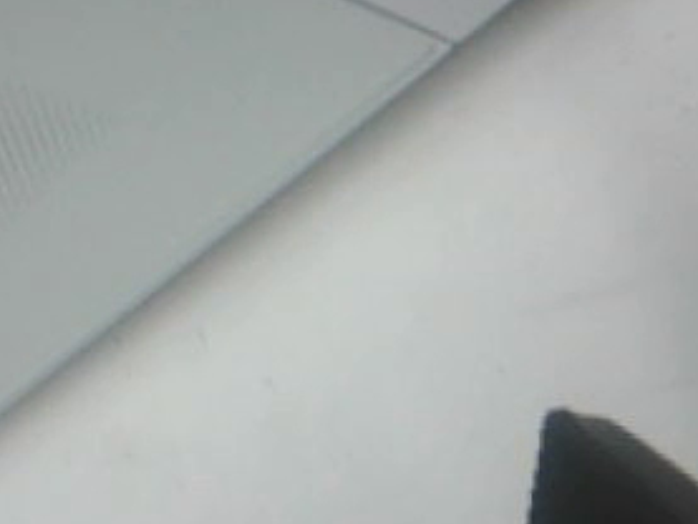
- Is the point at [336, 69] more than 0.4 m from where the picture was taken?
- No
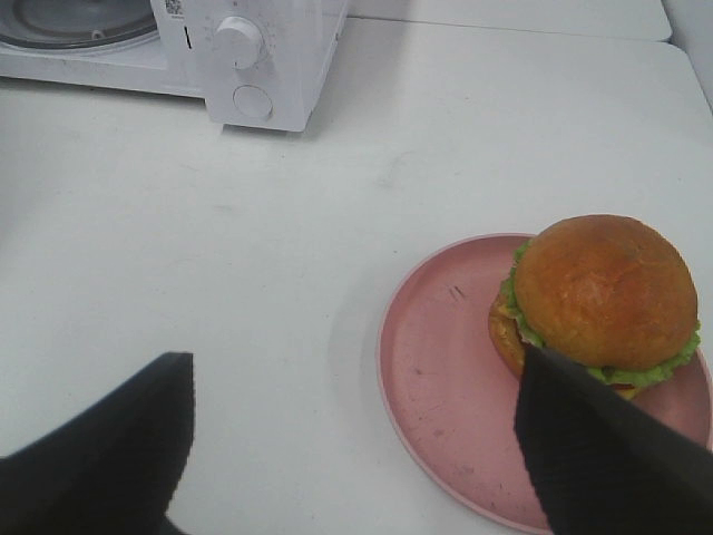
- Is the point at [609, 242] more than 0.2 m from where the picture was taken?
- Yes
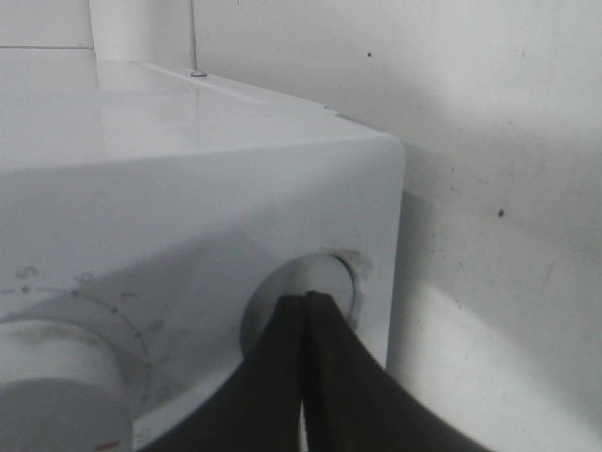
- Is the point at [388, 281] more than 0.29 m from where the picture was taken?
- No
